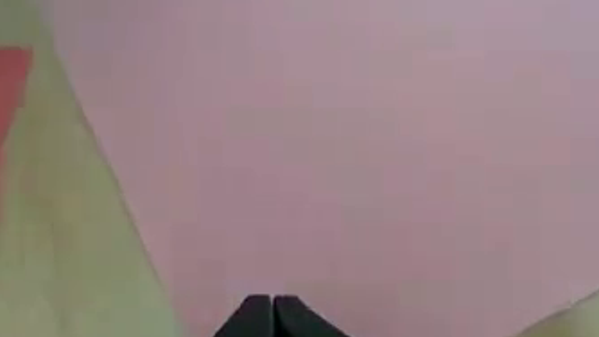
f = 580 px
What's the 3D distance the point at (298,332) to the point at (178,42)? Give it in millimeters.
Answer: 86 millimeters
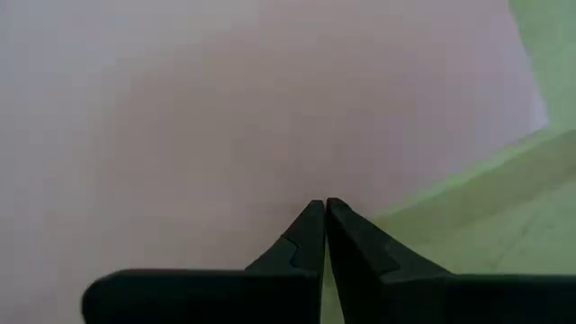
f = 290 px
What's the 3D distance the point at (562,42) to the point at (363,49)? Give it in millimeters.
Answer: 71 millimeters
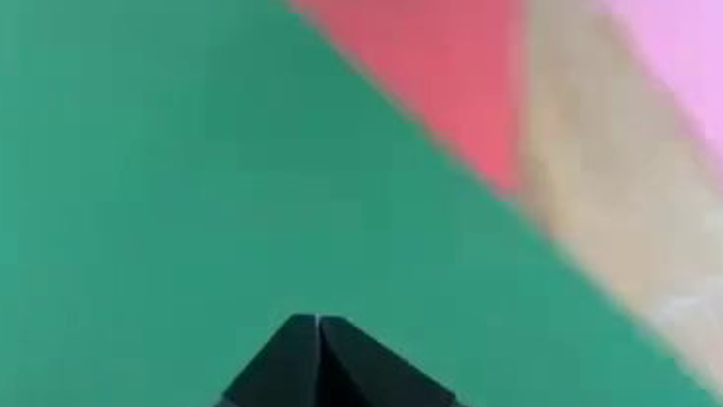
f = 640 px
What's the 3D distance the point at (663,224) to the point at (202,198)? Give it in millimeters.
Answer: 114 millimeters
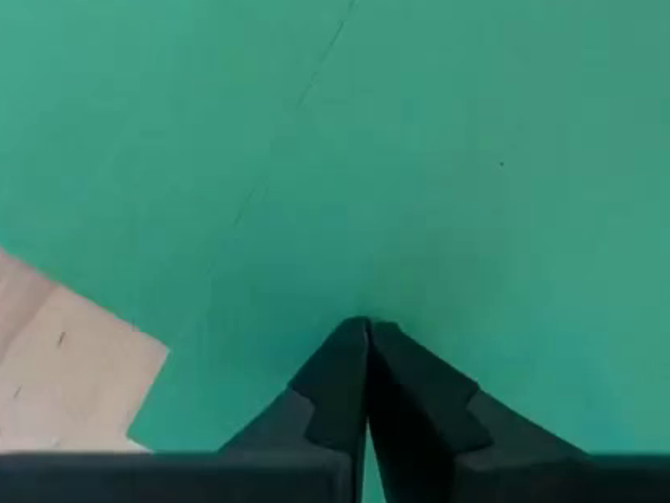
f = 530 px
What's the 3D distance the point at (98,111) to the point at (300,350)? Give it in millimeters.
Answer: 58 millimeters
